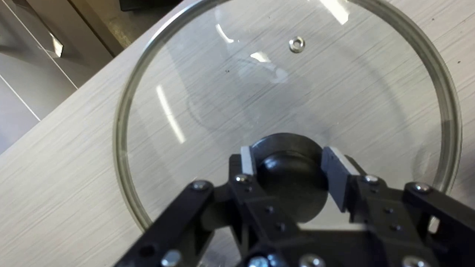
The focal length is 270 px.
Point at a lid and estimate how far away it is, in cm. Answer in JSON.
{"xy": [256, 69], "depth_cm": 25.7}
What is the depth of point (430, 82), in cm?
25.6
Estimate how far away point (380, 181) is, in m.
0.12
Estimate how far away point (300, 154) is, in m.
0.17
